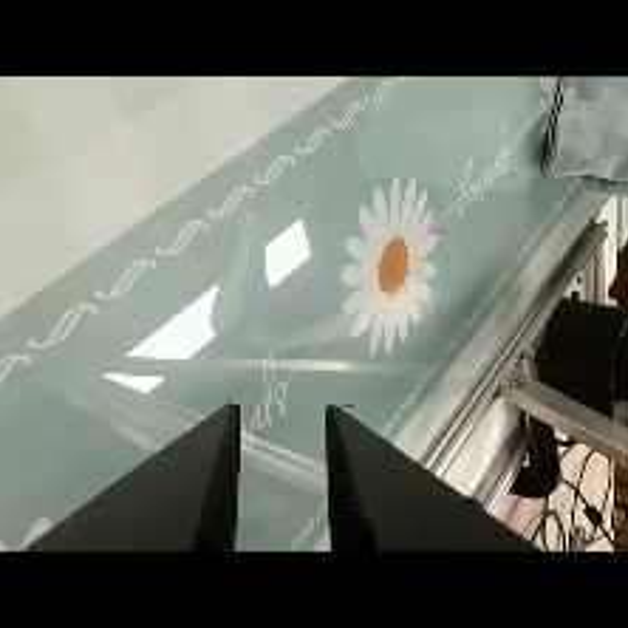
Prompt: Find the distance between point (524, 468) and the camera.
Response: It's about 0.72 m away.

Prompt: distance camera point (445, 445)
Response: About 0.57 m from the camera.

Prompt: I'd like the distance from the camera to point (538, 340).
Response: It's about 0.67 m away.

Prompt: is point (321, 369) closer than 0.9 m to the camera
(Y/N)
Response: Y.

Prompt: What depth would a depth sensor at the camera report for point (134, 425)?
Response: I'd say 0.31 m.

